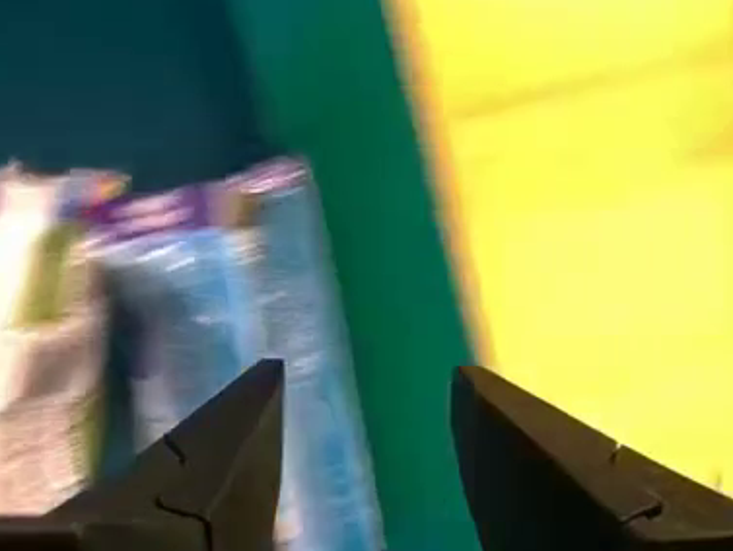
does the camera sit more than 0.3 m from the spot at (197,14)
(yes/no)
no
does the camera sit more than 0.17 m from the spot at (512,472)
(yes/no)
no
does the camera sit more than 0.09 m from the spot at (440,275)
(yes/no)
yes
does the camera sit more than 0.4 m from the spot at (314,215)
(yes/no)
no
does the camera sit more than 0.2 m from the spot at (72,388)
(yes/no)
no
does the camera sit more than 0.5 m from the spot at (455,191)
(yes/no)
no
